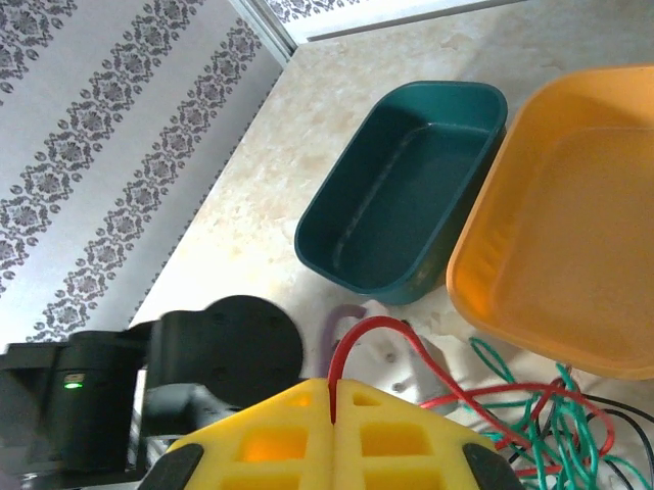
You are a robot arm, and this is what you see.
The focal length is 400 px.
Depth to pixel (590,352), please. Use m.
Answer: About 0.298 meters.
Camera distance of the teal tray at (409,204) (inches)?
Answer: The camera is 18.0 inches from the teal tray at (409,204).
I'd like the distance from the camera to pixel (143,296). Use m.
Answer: It's 0.757 meters away.
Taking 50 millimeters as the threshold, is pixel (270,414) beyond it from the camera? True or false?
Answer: True.
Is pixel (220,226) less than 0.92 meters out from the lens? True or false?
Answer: True.
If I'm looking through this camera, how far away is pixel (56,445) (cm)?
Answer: Somewhere near 19.3 centimeters.
